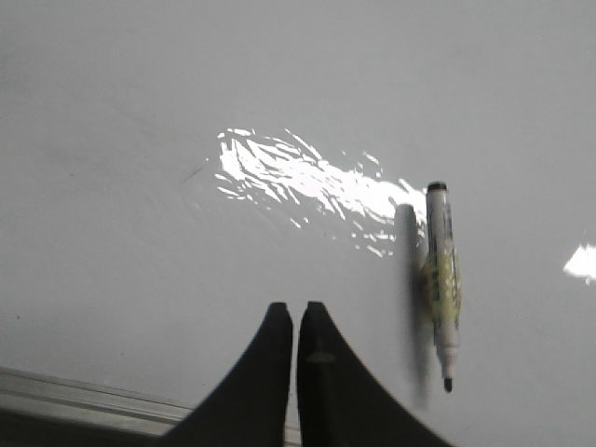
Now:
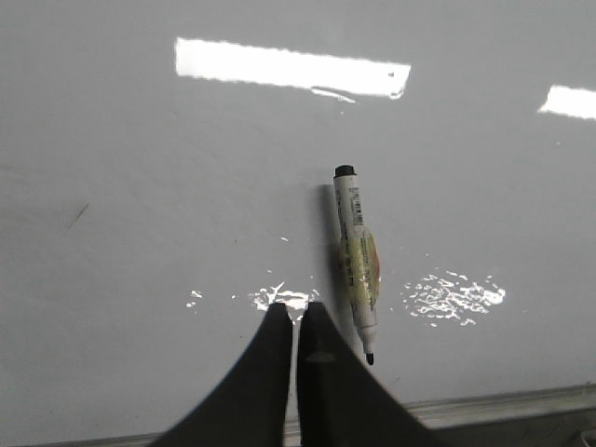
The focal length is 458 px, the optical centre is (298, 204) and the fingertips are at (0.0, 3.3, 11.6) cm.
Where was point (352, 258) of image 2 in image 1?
[440, 271]
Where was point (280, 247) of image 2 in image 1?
[366, 254]
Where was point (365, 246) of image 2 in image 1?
[454, 261]
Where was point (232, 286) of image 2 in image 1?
[316, 279]
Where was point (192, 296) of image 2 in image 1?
[279, 279]
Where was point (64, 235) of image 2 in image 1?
[176, 188]
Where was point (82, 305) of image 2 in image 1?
[178, 257]
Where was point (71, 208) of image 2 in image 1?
[187, 166]
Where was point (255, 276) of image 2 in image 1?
[341, 276]
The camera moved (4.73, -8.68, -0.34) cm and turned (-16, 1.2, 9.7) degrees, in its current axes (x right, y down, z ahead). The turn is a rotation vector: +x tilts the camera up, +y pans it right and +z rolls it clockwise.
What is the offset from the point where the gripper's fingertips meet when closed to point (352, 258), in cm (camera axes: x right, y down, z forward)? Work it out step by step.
Match in image 1: (440, 271)
Lens distortion: small
With the camera's turn undone = (440, 271) rotated by (16, -1.2, -9.7) degrees = (429, 119)
Disparity in y = 119 - 258 = -139 px
Pixels from centre = 119 - 204 = -85 px
Depth = (focal length · move down - pixels from centre · move ahead) / disparity = (458 · (-8.68) - (-85) · (-0.34)) / (-139) = (-3975.44 - 28.9) / (-139) = -4004.34 / (-139) = 28.8 cm
Right of the camera = (x - centre x) · depth / focal length = (352 - 298) · 28.8 / 458 = 3.4 cm
Down from the camera = (y - centre y) · depth / focal length = (258 - 204) · 28.8 / 458 = 3.4 cm
Offset = (right, down, depth) - fingertips = (3.4, 3.4, 28.8) - (0.0, 3.3, 11.6) = (3.4, 0.1, 17.2) cm
Is that point where the fingertips would close? no
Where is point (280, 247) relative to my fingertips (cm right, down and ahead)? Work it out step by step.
Match in image 1: (366, 254)
Lens distortion: small
With the camera's turn undone = (366, 254) rotated by (16, -1.2, -9.7) degrees = (354, 114)
Disparity in y = 114 - 247 = -133 px
Pixels from centre = 114 - 204 = -90 px
Depth = (focal length · move down - pixels from centre · move ahead) / disparity = (458 · (-8.68) - (-90) · (-0.34)) / (-133) = (-3975.44 - 30.6) / (-133) = -4006.04 / (-133) = 30.1 cm
Right of the camera = (x - centre x) · depth / focal length = (280 - 298) · 30.1 / 458 = -1.2 cm
Down from the camera = (y - centre y) · depth / focal length = (247 - 204) · 30.1 / 458 = 2.8 cm
Offset = (right, down, depth) - fingertips = (-1.2, 2.8, 30.1) - (0.0, 3.3, 11.6) = (-1.2, -0.5, 18.5) cm
Is that point where the fingertips would close? no
